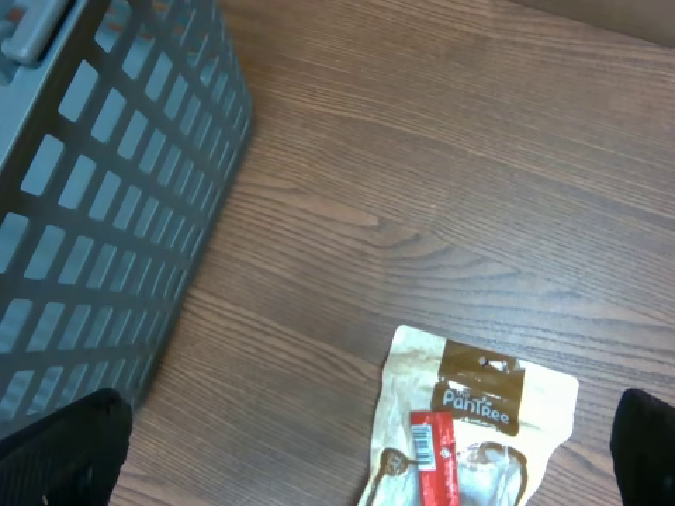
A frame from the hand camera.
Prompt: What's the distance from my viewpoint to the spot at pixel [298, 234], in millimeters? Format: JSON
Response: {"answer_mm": 425}

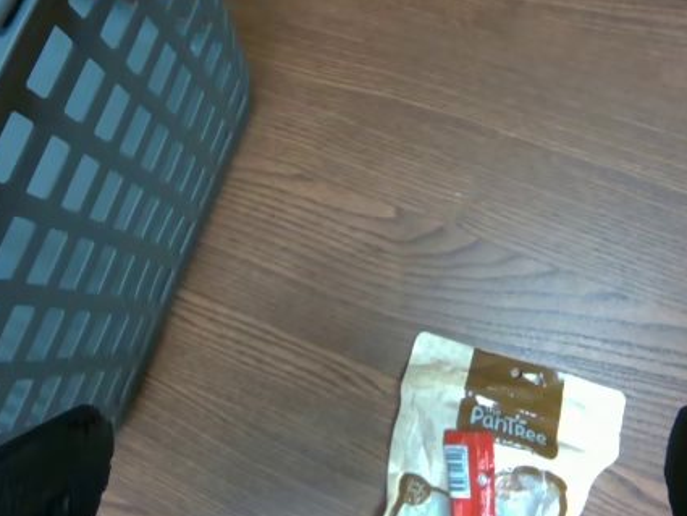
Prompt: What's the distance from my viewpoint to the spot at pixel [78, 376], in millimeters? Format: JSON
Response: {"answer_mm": 315}

